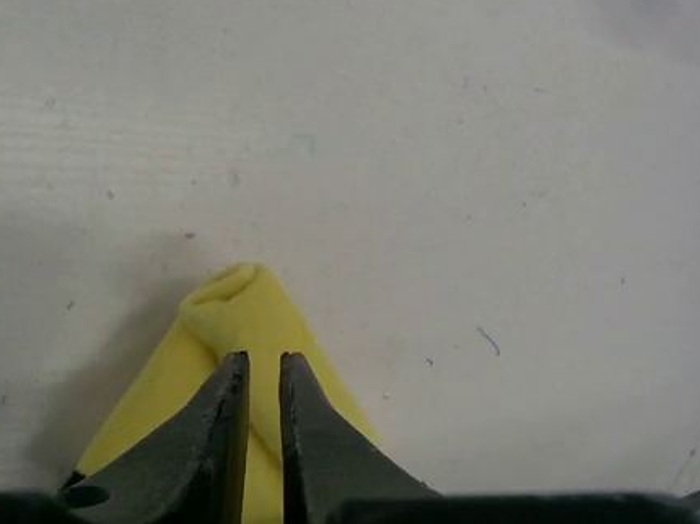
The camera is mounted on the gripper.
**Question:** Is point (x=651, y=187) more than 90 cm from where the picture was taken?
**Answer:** Nope.

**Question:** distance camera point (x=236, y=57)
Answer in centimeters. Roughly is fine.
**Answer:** Approx. 24 cm.

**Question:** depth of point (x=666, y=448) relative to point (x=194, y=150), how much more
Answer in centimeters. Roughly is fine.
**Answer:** Approx. 24 cm.

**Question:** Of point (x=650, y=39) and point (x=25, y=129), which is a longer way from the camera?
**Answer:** Point (x=650, y=39).

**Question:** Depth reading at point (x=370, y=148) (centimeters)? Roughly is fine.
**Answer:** Approx. 29 cm.

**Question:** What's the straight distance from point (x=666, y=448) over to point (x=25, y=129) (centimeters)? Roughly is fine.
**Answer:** Approx. 46 cm.

